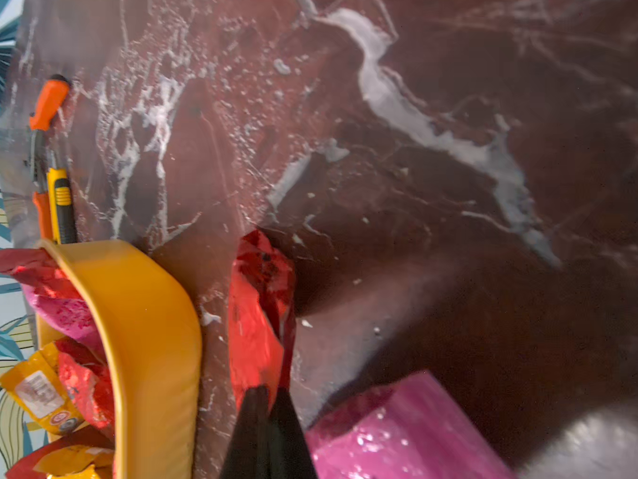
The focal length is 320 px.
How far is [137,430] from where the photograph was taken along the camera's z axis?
17.2 cm

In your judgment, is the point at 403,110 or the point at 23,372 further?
the point at 23,372

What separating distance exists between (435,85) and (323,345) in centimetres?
11.3

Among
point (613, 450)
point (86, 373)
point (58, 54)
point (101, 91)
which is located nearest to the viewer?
point (613, 450)

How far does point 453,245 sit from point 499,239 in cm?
1.3

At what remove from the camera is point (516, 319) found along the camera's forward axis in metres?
0.116

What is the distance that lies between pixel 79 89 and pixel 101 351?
9.23 inches

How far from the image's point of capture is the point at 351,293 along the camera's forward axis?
147 millimetres

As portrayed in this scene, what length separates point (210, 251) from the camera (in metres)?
0.198

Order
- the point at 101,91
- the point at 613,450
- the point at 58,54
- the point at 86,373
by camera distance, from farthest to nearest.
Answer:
the point at 58,54 → the point at 101,91 → the point at 86,373 → the point at 613,450

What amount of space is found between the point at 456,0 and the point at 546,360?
4.27 inches

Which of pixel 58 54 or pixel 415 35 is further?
pixel 58 54

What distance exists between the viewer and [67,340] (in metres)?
0.221

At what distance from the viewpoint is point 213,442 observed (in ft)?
0.761

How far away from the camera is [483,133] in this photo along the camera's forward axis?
111 millimetres

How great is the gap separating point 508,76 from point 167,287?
202mm

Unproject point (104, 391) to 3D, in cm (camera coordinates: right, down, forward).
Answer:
(-15.3, 10.2, 21.1)

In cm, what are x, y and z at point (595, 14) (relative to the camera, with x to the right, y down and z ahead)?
(7.0, -5.4, 9.3)

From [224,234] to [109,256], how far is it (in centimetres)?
9.5

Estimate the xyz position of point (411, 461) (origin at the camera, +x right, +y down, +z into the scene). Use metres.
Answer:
(0.024, 0.056, 0.096)

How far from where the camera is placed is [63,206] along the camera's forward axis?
0.320 metres

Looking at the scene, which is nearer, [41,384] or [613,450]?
[613,450]

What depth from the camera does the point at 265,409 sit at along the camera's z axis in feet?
0.273
